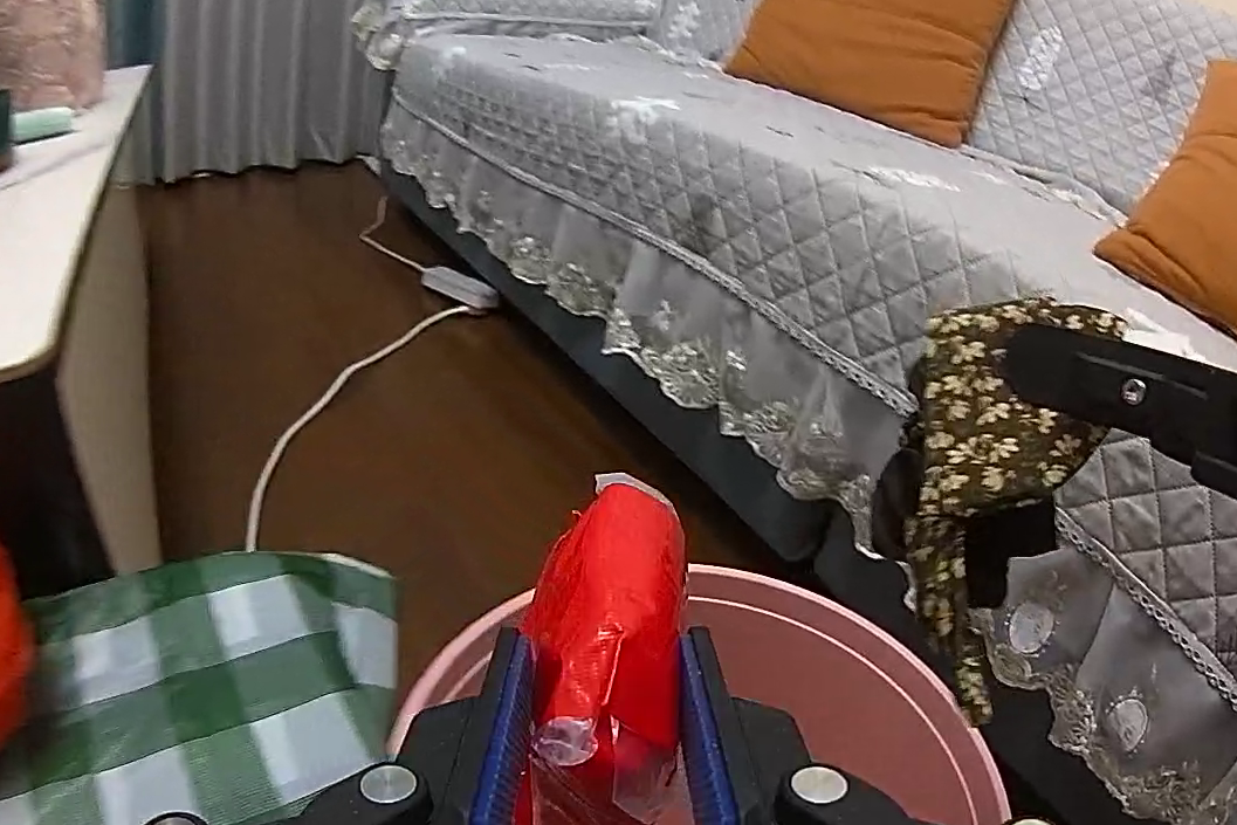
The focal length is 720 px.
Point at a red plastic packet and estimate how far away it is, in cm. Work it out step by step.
Location: (609, 595)
Endpoints: (536, 677), (677, 683)
Size in the image = sqrt((677 - 536)^2 + (683 - 677)^2) = 141 px
Actual size: about 2.2 cm
Distance = focal length * actual size / size in the image = 720 * 2.2 / 141 = 11.2 cm
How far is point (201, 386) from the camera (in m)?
0.89
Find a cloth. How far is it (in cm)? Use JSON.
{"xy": [226, 685], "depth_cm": 20.9}
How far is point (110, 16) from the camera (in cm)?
122.1
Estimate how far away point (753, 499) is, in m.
0.71
